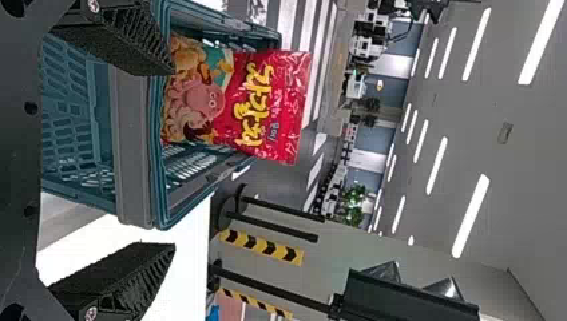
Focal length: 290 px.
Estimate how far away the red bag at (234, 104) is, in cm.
43.5
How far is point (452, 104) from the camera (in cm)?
596.4
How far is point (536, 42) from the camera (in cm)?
321.5
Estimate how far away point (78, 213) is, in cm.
34.3
